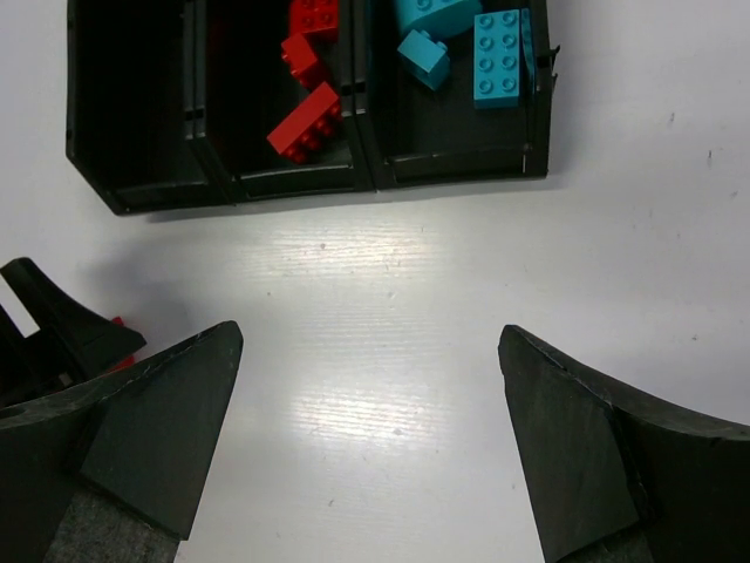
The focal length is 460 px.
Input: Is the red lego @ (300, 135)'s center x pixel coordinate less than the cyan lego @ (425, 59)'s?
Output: Yes.
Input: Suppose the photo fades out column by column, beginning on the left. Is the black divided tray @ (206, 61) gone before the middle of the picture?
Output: Yes.
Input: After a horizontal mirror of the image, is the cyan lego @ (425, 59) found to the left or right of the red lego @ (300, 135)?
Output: Left.
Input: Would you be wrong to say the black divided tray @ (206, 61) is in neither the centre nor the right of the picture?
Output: No.
